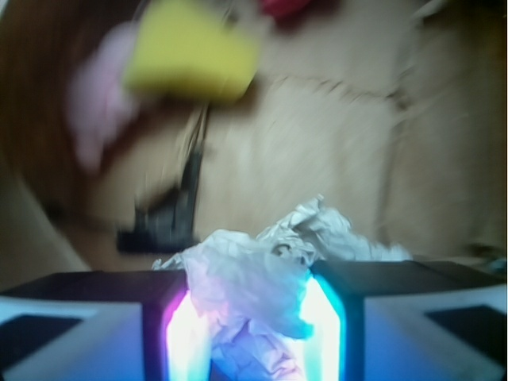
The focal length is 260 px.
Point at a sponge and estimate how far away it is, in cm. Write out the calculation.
Position in the image: (189, 55)
Edges: (136, 41), (257, 61)
Apparent size = sqrt((257 - 136)**2 + (61 - 41)**2) = 123 px
Real size ~ 5.3 cm
Distance from the camera = focal length * real size / apparent size = 260 * 5.3 / 123 = 11.2 cm
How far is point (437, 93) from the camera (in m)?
0.130
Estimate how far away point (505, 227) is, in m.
0.122
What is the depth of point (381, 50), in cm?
13.7
